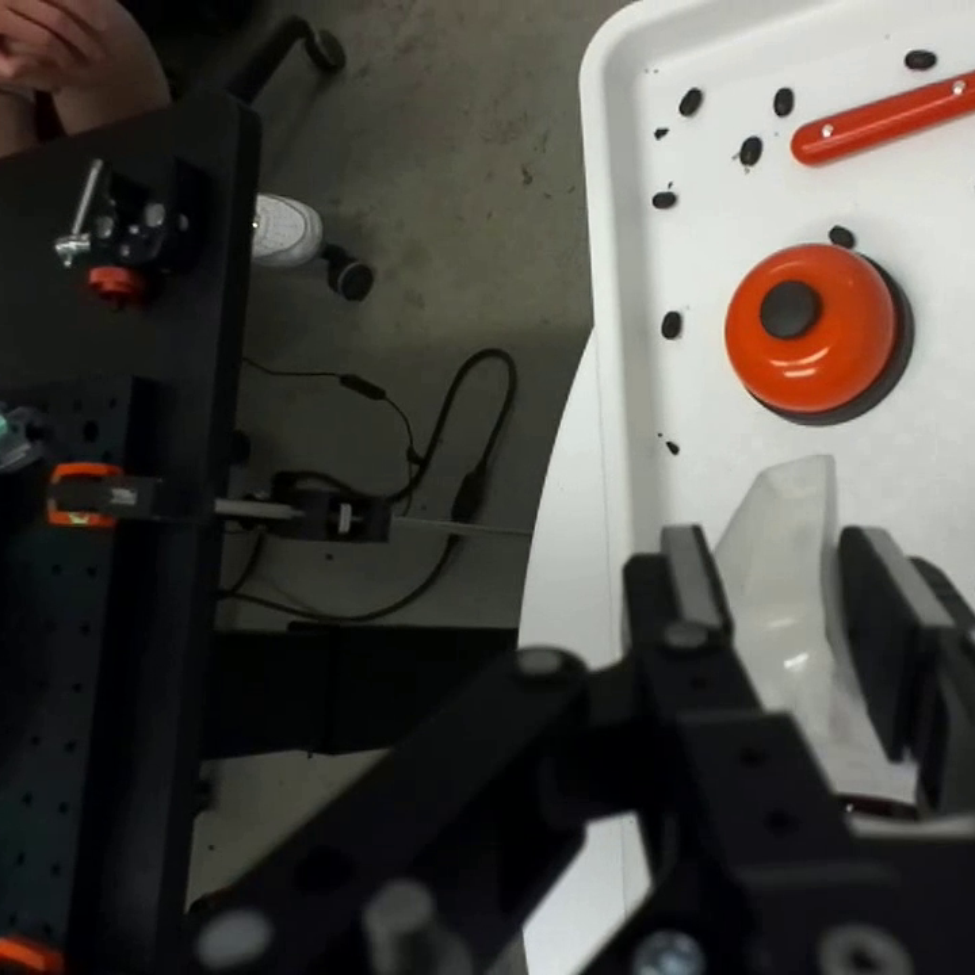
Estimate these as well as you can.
### Do you know how wide the red-orange bell-like knob is? [millimeters]
65 mm

### how far the red-orange bell-like knob near (814, 332) from the spoon near (913, 117)
[millimeters]
99 mm

